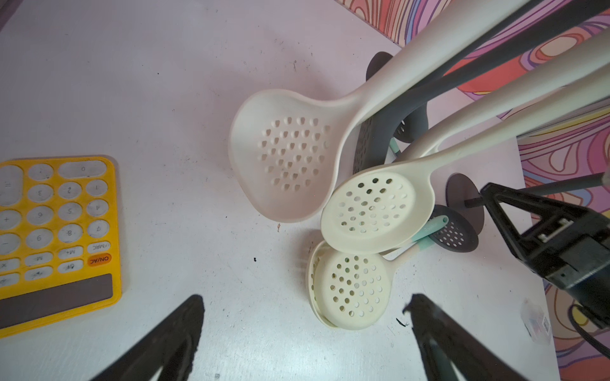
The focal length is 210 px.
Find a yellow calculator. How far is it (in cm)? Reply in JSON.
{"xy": [60, 264], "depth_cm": 18.8}
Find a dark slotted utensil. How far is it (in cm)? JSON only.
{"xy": [456, 237], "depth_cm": 40.6}
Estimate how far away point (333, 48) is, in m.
0.42
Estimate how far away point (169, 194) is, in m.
0.25
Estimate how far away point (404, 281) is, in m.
0.38
